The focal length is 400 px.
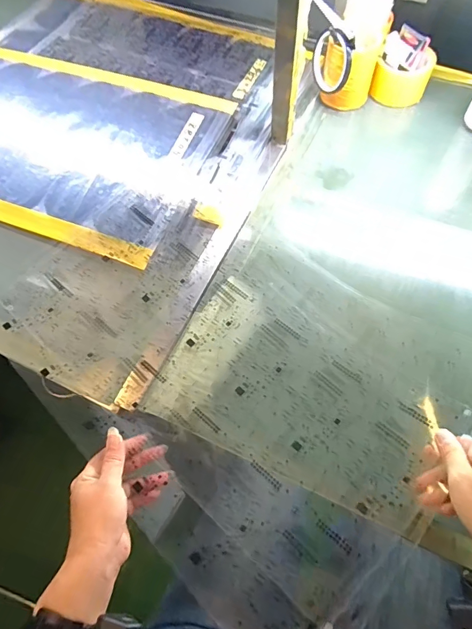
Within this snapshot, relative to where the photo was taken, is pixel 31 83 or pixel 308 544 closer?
pixel 308 544

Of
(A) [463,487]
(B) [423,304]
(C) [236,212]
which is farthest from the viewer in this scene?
(C) [236,212]

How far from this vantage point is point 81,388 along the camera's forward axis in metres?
0.479

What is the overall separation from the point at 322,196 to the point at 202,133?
0.727 feet

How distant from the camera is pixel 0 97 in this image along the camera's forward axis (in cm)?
73.9

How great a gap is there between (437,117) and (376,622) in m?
0.754

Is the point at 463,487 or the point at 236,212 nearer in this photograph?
the point at 463,487

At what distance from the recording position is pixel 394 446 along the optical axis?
0.439 meters

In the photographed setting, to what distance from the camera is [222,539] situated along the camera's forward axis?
419mm

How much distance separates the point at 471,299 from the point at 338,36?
430 millimetres

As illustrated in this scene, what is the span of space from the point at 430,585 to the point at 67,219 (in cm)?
69.7

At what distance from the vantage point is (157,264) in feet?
1.859

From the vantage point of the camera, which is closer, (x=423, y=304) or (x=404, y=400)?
(x=404, y=400)

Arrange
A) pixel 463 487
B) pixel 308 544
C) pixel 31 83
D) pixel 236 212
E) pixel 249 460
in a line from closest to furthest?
pixel 463 487
pixel 308 544
pixel 249 460
pixel 236 212
pixel 31 83

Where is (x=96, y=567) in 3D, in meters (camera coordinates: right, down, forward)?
(-0.125, 0.227, 0.360)

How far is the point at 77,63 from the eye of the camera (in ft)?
2.522

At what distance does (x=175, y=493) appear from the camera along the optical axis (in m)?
0.434

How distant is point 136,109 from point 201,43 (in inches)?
8.56

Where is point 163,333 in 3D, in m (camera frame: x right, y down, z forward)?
(-0.095, 0.026, 0.525)

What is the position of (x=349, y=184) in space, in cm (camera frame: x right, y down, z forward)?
(18.0, -20.6, 63.5)

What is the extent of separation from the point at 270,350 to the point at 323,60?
495 millimetres

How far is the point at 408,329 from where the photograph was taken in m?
0.492

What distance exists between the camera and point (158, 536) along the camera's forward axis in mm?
415
